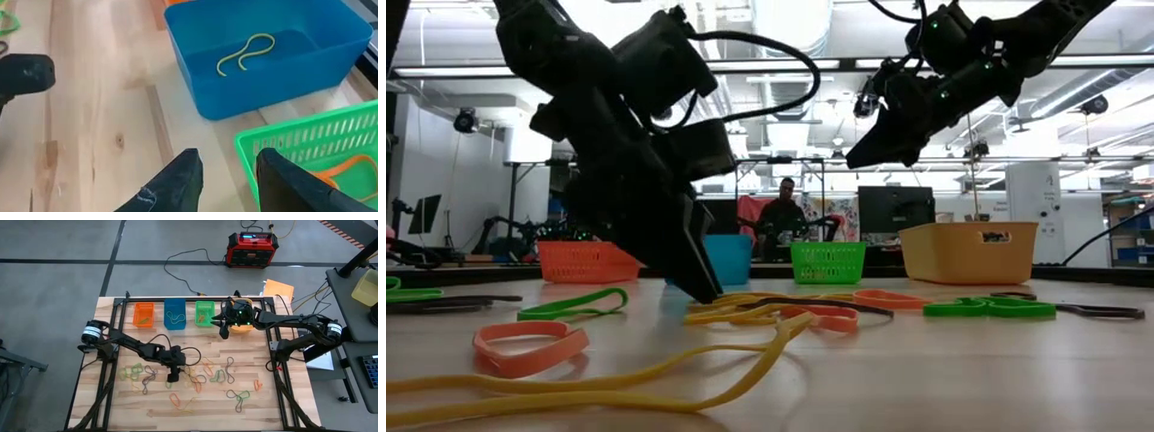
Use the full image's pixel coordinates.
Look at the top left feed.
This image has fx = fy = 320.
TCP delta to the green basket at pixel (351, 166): Right 0.119 meters, down 0.089 meters, forward 0.147 meters
